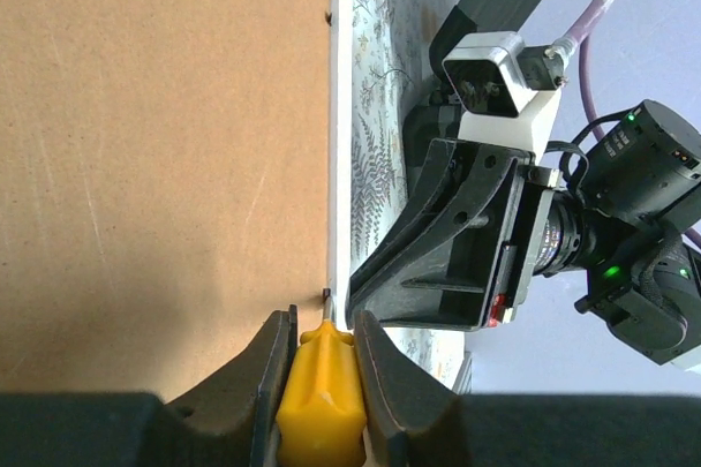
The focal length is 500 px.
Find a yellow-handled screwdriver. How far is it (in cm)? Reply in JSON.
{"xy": [322, 420], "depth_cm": 8.3}
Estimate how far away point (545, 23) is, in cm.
70.6
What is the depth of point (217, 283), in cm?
15.7
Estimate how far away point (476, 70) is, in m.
0.264
